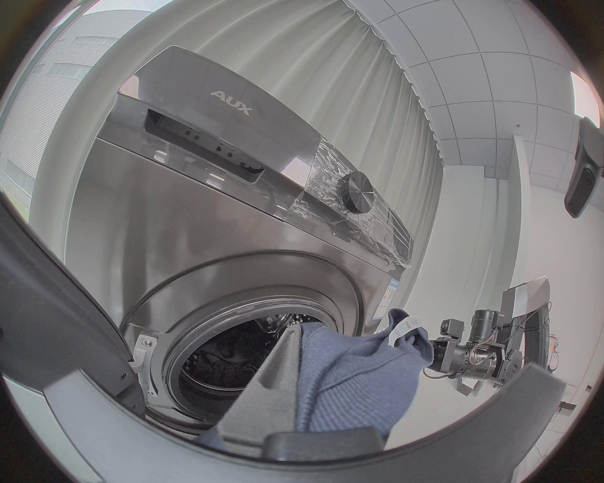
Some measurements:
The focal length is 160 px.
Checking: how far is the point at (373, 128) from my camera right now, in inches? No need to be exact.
Estimated at 36 in.
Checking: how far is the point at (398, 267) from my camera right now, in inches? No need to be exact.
Estimated at 14 in.
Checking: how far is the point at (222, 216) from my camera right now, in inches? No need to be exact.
Estimated at 6 in.
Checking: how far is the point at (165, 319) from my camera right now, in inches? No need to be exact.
Estimated at 5 in.
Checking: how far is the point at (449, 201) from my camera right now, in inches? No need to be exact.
Estimated at 76 in.
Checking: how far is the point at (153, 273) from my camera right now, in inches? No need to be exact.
Estimated at 5 in.
